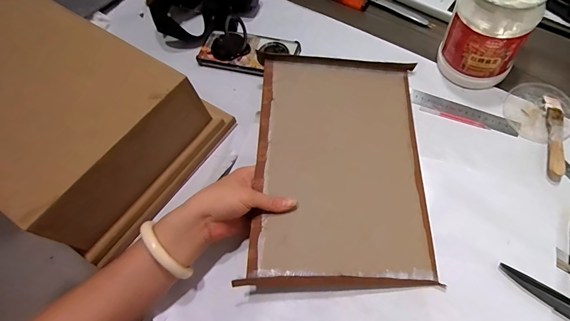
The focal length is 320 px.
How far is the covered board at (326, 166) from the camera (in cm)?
44.7
